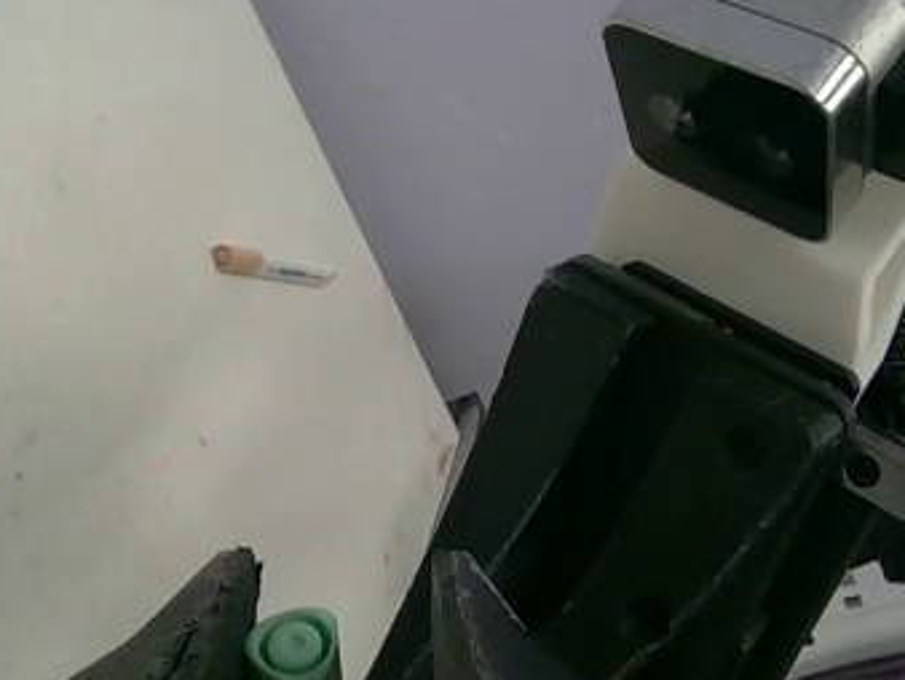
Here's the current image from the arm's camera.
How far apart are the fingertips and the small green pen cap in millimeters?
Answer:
The fingertips are 22 mm from the small green pen cap.
